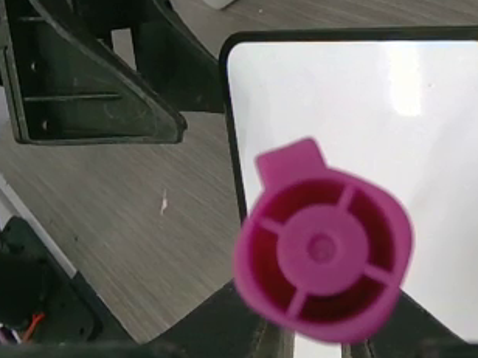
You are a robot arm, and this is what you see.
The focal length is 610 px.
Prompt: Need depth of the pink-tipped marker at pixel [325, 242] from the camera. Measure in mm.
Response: Somewhere near 66 millimetres.

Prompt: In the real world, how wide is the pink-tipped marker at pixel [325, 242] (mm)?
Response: That'd be about 18 millimetres.

